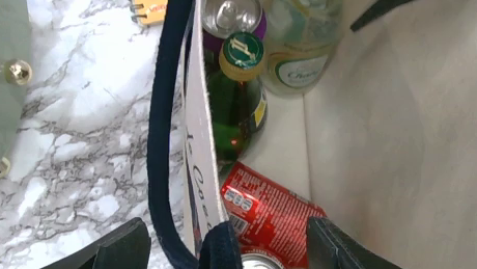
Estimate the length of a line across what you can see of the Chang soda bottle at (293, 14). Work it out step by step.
Real size ~ 6.0 cm
Edges: (267, 13), (340, 17)
Size in the image = sqrt((340 - 267)**2 + (17 - 13)**2) = 73 px
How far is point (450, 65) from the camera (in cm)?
27.3
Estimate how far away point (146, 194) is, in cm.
40.7
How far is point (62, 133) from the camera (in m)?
0.410
